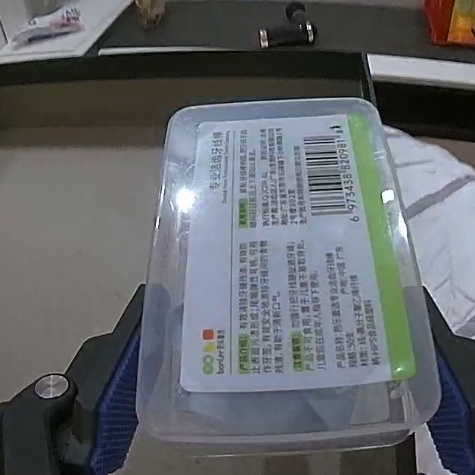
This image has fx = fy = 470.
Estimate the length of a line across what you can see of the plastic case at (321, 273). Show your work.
True size ~ 5.4 cm
Edge pixels: (147, 281), (416, 270)
Size in pixels = sqrt((416 - 147)**2 + (281 - 270)**2) = 269 px
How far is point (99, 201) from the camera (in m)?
0.252
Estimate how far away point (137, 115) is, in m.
0.286
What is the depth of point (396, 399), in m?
0.074
